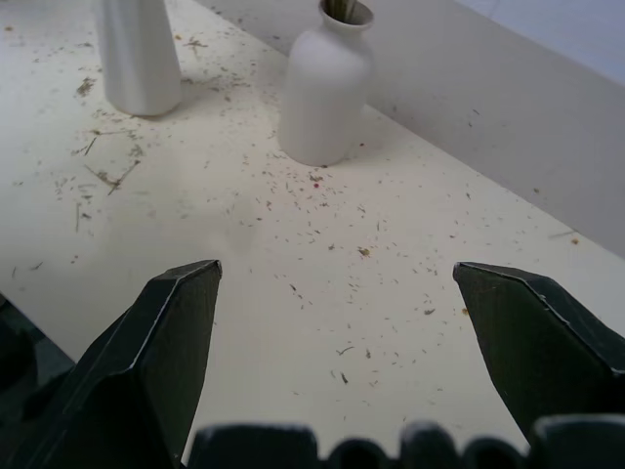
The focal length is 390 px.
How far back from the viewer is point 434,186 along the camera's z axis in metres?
0.41

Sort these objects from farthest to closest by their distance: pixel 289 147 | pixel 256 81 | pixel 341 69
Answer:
pixel 256 81 → pixel 289 147 → pixel 341 69

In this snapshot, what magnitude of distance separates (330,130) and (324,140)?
0.01m

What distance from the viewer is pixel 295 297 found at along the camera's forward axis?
30.7 centimetres

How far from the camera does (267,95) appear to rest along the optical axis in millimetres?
437

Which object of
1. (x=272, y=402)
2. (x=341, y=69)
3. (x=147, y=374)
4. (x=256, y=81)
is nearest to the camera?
(x=147, y=374)

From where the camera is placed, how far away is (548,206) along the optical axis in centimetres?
43.7

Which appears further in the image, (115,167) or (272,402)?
(115,167)

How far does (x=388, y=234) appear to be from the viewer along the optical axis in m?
0.36

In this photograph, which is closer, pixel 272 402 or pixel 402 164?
pixel 272 402

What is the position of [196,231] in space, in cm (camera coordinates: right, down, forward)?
(-9.3, -0.2, 32.1)

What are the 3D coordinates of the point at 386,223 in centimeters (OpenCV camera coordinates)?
(7.4, -1.0, 36.9)

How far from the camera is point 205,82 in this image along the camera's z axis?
0.43 meters

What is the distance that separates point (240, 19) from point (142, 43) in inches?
9.38

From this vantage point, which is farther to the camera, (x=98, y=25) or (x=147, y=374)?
(x=98, y=25)

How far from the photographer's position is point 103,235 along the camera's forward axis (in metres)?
0.30

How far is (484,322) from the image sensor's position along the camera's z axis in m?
0.09

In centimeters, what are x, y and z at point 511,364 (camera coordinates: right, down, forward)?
(4.3, 2.8, 8.0)

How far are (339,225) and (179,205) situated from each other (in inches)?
5.62

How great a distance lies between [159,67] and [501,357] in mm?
361

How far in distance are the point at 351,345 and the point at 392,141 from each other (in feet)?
0.81

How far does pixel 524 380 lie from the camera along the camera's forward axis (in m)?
0.08

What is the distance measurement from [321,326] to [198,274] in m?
0.22
